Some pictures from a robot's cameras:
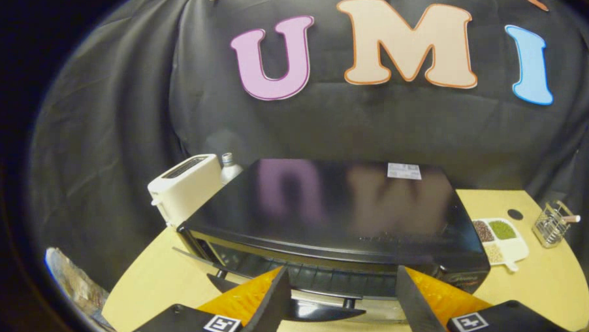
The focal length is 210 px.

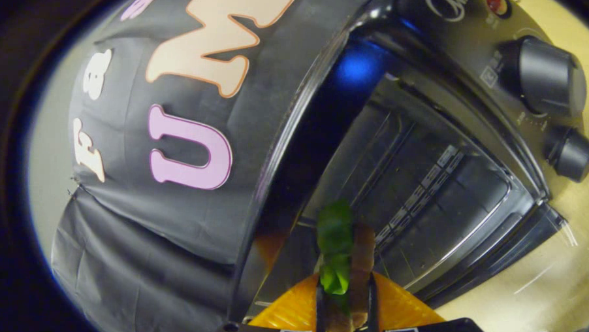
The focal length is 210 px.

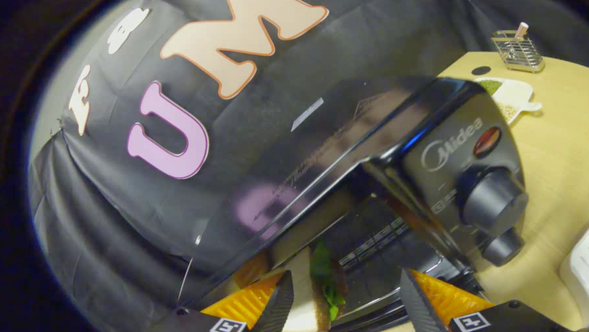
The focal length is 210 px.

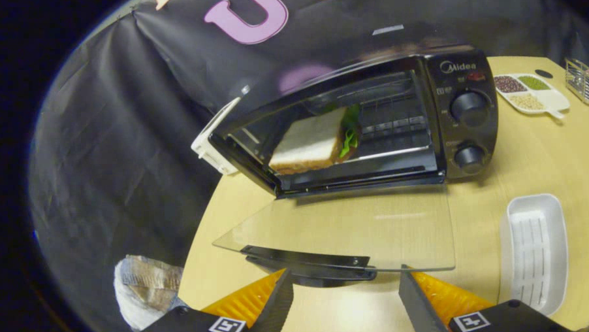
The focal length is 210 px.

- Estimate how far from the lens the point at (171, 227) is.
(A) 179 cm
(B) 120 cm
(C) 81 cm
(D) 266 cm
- (C)
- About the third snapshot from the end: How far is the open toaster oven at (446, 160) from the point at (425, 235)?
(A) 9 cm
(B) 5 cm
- (A)
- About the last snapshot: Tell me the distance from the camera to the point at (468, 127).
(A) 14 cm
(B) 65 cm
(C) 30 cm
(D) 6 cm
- (A)
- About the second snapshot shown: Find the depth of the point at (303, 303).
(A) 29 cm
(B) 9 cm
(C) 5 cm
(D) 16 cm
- (B)
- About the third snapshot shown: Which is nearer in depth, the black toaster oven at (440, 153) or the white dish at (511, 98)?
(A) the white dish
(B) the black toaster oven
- (B)
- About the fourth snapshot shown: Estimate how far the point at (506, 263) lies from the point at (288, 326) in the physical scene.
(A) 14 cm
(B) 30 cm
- (B)
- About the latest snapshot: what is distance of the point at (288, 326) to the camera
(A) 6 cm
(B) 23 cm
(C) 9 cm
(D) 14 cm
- (B)
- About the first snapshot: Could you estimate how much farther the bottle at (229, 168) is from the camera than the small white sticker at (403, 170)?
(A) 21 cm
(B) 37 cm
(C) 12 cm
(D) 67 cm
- (A)
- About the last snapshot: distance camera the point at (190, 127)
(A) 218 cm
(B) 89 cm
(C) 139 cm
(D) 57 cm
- (B)
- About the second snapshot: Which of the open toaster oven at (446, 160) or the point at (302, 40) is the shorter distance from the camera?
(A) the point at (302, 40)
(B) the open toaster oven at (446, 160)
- (B)
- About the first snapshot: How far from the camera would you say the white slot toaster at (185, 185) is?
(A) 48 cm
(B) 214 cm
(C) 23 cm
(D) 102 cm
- (A)
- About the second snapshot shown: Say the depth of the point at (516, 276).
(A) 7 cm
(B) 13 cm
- (A)
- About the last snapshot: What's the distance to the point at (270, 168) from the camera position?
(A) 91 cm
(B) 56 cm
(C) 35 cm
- (C)
